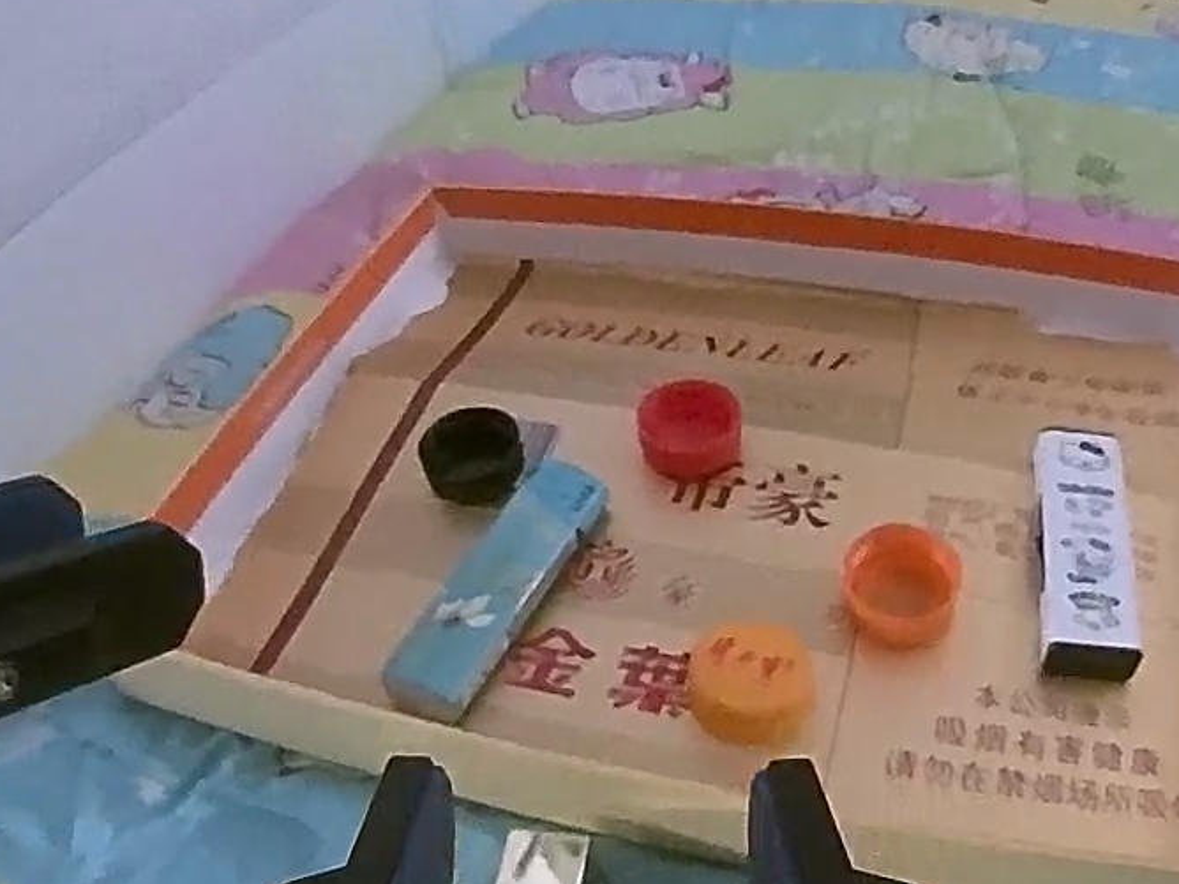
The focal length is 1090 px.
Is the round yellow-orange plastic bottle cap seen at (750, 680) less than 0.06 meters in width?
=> Yes
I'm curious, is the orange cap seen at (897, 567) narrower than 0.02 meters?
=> No
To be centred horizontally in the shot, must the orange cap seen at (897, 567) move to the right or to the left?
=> Left
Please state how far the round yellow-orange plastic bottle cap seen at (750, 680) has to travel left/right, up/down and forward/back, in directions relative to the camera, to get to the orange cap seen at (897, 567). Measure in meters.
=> 0.041 meters right, then 0.024 meters up, then 0.025 meters forward
